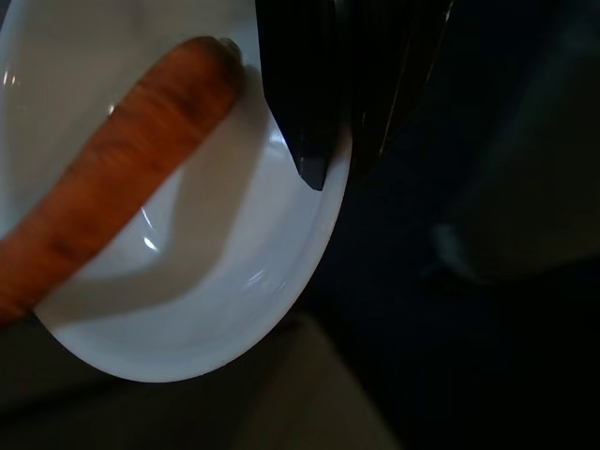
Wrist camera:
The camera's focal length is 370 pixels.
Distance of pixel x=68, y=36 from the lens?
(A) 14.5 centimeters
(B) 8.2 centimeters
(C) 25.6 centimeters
(A) 14.5 centimeters
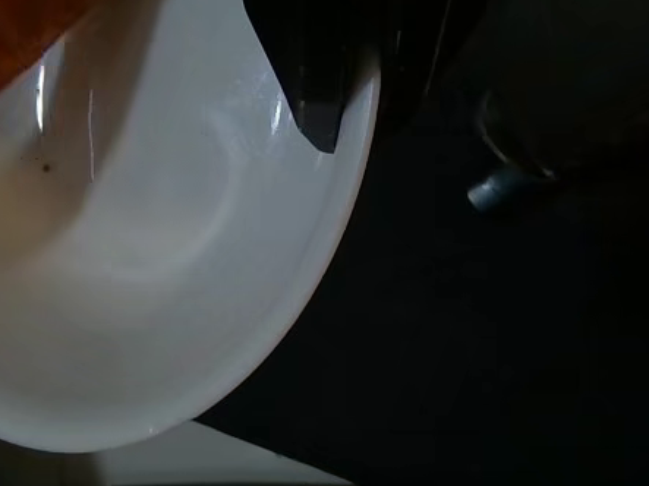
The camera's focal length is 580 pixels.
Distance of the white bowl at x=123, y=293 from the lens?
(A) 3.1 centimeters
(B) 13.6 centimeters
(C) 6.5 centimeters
(B) 13.6 centimeters
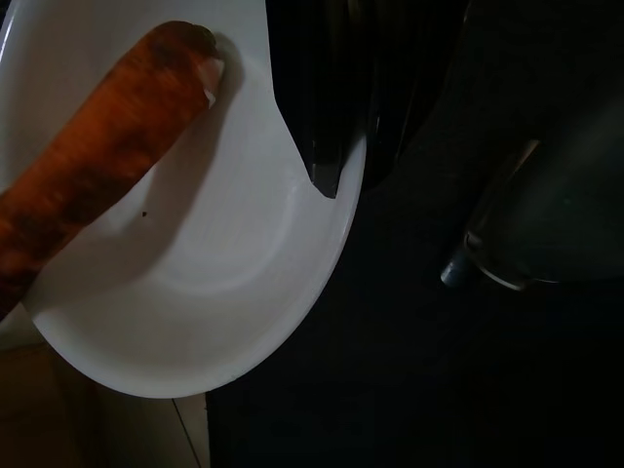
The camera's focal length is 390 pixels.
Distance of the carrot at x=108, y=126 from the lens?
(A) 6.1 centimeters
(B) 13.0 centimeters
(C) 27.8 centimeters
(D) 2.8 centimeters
(B) 13.0 centimeters
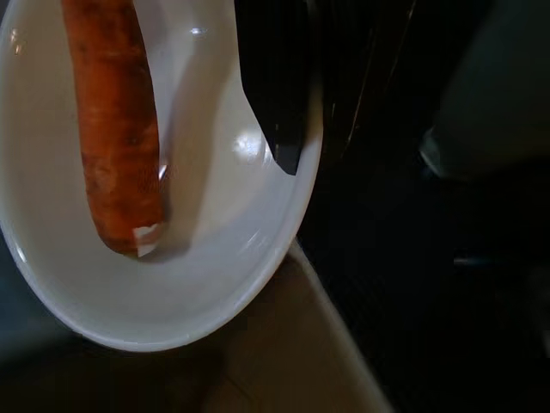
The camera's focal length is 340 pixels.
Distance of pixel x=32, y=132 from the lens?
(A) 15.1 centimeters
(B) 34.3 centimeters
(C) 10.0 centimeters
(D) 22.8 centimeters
(A) 15.1 centimeters
